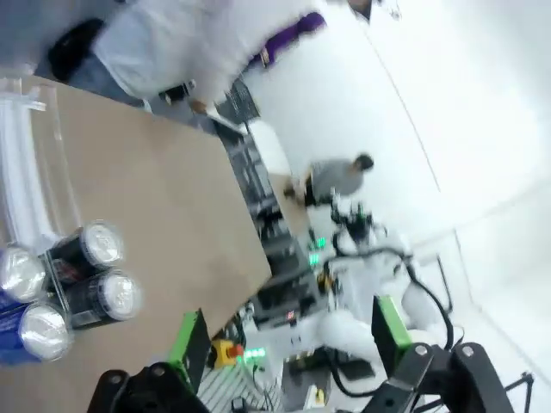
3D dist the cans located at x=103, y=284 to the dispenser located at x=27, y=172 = 25 cm
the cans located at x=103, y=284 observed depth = 29 cm
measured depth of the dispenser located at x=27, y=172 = 35 cm
